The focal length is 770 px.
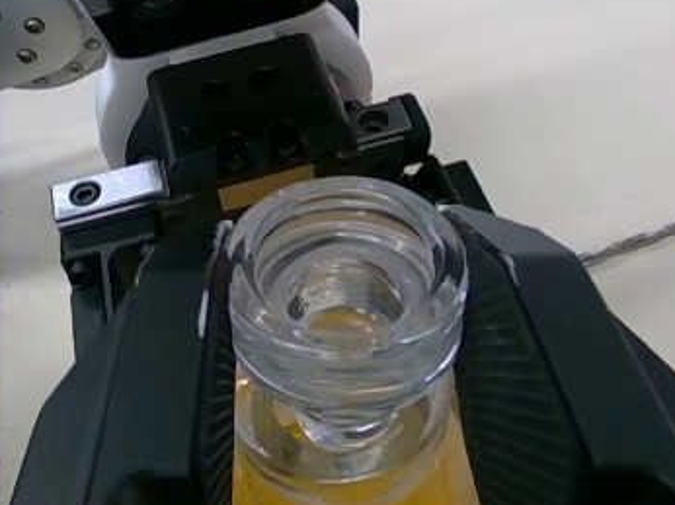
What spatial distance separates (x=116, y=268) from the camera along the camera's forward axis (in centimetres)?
13.3

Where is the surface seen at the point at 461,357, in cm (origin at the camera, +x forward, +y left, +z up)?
(9.2, -1.4, -1.2)

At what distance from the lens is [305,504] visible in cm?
10.1

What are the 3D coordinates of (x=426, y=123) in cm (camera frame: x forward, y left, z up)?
(14.2, -1.6, 2.4)

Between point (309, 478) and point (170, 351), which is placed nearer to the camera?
point (170, 351)

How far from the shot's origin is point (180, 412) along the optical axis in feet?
0.20

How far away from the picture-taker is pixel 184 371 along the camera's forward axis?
6.5 cm

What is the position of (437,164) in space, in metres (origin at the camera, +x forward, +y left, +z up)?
(0.148, -0.019, 0.017)

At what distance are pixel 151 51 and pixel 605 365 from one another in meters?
0.08

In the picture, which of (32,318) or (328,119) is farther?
(32,318)

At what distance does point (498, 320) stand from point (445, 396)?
2.7 cm

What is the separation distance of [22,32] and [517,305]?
17.0 centimetres

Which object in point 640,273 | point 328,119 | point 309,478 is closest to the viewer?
point 309,478

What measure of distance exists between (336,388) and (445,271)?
0.058ft

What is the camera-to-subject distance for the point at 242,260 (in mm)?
91

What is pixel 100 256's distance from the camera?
5.27 inches

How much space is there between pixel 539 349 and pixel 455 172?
0.09m

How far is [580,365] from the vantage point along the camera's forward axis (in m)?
0.07

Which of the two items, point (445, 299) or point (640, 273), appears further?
point (640, 273)

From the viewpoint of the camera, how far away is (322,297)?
91 mm

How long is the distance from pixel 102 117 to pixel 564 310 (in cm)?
11.6

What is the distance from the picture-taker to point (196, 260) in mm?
82

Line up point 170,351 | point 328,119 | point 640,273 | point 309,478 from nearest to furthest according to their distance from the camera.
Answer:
point 170,351 < point 309,478 < point 328,119 < point 640,273
